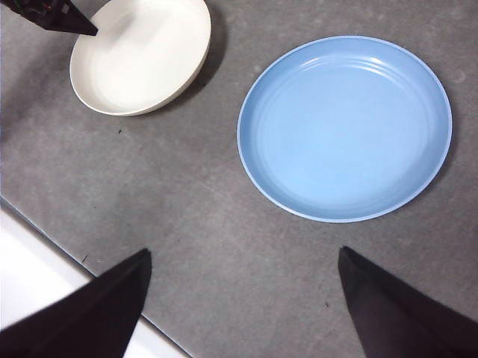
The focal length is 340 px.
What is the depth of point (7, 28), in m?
0.556
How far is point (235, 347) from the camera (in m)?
0.310
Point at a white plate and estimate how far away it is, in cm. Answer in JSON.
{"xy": [143, 56], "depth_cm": 44.3}
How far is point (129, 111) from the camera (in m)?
0.407
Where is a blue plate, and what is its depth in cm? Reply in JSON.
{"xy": [343, 127], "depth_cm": 34.7}
